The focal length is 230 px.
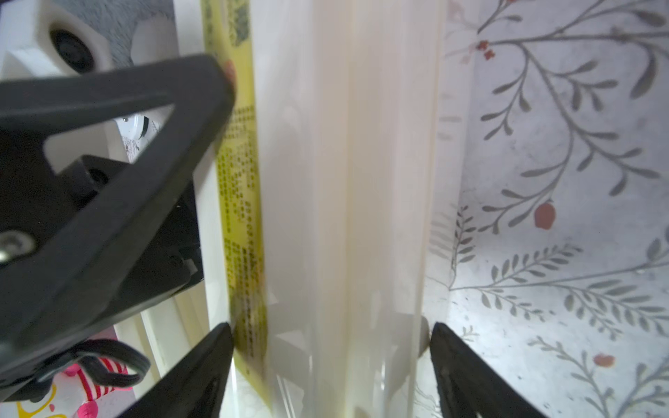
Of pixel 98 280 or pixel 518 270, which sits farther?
pixel 518 270

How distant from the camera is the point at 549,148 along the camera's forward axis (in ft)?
0.324

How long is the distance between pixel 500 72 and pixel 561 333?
0.113 meters

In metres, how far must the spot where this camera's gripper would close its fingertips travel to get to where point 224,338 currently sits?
0.042

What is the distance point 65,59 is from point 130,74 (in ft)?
0.267

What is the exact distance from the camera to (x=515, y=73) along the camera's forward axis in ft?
0.333

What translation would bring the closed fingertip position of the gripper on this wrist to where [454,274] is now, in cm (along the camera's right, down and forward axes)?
(6.7, -1.5, 3.4)

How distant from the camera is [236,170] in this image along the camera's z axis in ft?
0.257

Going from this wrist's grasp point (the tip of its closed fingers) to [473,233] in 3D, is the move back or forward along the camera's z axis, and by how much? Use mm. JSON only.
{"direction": "forward", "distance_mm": 25}

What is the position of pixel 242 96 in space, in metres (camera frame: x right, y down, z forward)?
(-0.027, -0.031, 0.071)

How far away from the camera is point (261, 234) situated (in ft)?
0.250

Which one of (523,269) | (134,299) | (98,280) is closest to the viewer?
(98,280)

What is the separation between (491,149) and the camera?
4.35 inches

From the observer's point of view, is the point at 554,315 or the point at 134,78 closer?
the point at 134,78

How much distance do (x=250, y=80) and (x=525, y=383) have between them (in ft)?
0.574

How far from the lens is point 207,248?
9.7cm

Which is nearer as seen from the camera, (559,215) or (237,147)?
(237,147)

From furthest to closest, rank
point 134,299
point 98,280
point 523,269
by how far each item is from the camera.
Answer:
point 523,269
point 134,299
point 98,280

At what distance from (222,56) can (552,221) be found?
143mm

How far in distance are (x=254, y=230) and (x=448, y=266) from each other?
0.106 metres

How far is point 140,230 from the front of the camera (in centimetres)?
6.2

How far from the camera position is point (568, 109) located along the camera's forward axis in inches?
3.69

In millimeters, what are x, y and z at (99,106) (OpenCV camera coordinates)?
(-61, -24, 62)

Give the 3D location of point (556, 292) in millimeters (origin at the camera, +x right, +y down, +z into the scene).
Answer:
(101, 36, 104)

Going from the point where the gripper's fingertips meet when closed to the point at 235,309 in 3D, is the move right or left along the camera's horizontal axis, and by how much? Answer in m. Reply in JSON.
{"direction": "left", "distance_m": 0.038}

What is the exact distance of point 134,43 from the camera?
20.5 centimetres

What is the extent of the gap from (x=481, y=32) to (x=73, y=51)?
0.187m
